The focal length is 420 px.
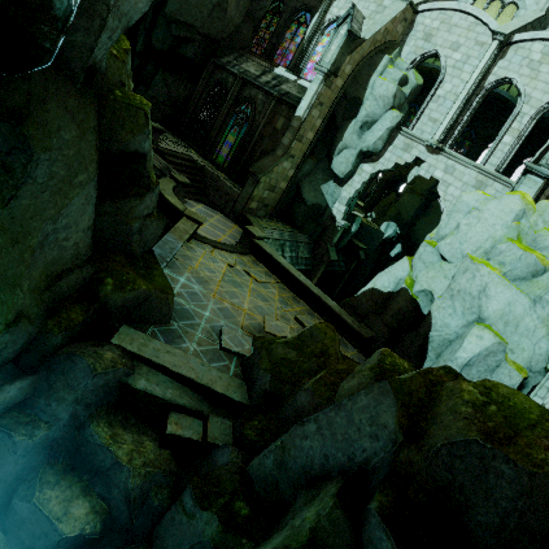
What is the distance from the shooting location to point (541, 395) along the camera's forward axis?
13490mm

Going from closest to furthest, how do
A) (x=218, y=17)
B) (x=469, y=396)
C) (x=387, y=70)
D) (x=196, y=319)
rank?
(x=469, y=396), (x=196, y=319), (x=387, y=70), (x=218, y=17)

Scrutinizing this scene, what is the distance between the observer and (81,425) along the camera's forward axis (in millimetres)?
9251

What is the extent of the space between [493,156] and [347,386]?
17.2 metres

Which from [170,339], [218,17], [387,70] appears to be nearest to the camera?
[170,339]

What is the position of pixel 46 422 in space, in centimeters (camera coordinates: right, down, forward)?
(-458, 290, 898)

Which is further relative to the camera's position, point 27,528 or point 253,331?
point 253,331

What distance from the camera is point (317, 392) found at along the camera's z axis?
9.38m

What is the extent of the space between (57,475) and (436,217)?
32689 millimetres

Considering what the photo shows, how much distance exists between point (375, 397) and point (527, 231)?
11.3m

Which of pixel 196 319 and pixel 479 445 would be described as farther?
pixel 196 319

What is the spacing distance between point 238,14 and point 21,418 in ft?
84.0

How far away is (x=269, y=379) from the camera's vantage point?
10.4 meters

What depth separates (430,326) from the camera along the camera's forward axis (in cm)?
1537

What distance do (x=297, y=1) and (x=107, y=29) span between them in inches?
944

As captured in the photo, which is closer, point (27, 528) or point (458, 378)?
point (458, 378)

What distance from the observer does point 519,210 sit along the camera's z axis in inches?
582

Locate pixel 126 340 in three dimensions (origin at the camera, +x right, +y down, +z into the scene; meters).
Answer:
(-3.57, 1.53, 10.48)

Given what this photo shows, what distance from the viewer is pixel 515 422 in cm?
651

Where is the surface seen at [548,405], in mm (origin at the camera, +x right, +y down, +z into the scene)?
(7724, 3608, 12075)

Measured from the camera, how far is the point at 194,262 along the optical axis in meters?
16.2

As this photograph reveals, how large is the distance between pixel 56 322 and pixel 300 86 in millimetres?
19960

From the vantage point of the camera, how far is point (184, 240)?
628 inches
